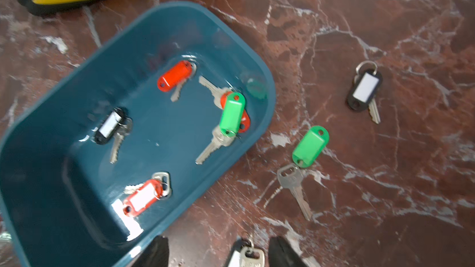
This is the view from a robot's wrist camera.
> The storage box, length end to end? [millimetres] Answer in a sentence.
Lengthwise, the storage box comes in at around 244 mm.
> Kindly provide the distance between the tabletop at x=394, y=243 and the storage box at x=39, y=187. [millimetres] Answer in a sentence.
The tabletop and the storage box sit about 347 mm from each other.
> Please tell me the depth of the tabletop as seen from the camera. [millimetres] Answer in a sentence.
From where the picture was taken, the tabletop is about 177 mm away.
